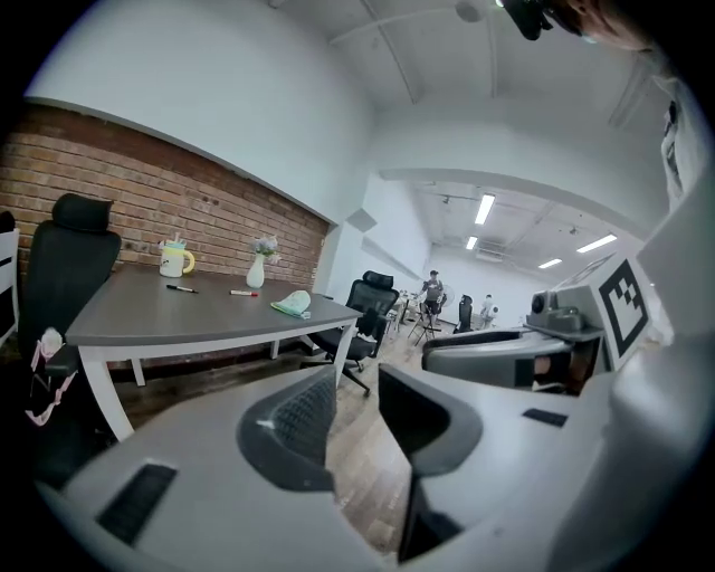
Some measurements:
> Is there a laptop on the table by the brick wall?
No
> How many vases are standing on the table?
One
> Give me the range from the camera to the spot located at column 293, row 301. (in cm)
Approximately 75 centimeters.
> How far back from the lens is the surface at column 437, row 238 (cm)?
Approximately 515 centimeters.
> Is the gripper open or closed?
Open
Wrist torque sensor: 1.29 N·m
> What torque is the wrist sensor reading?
1.29 N·m
